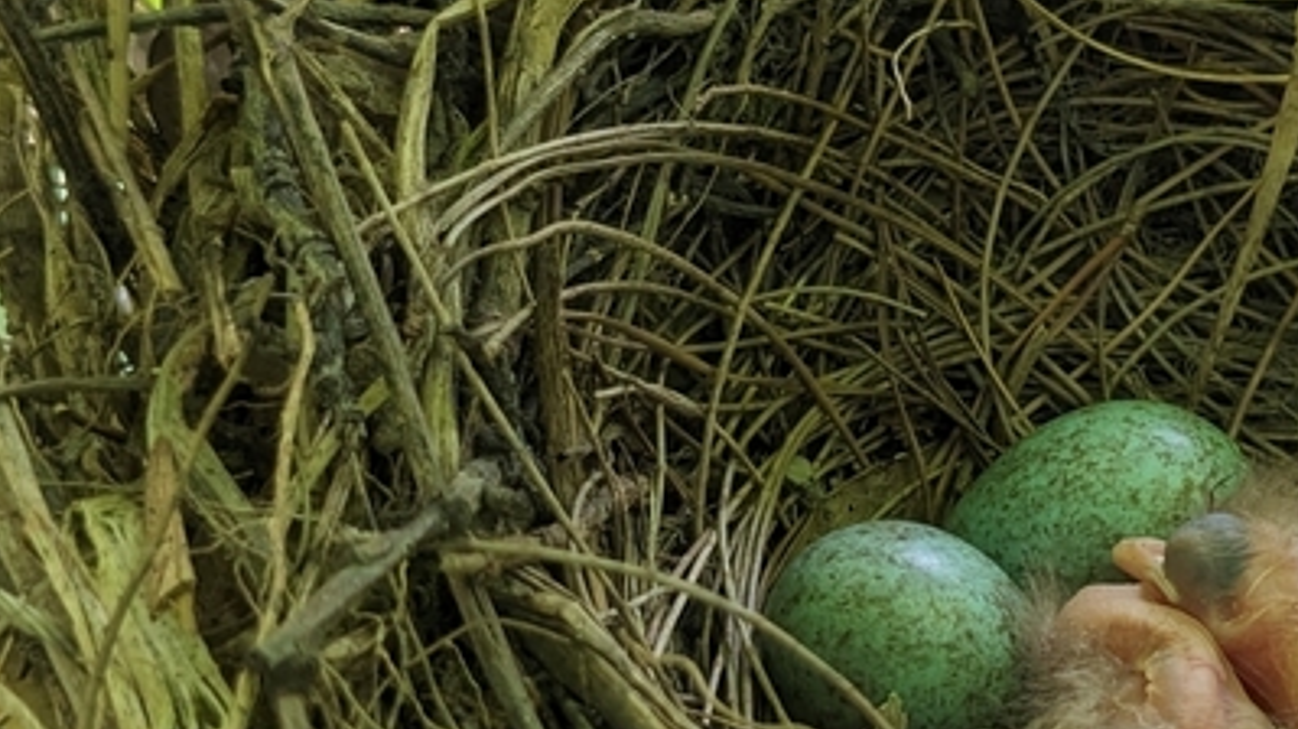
Measured along its longest side, the green speckled egg at column 1097, row 486 is about 2.6 cm.
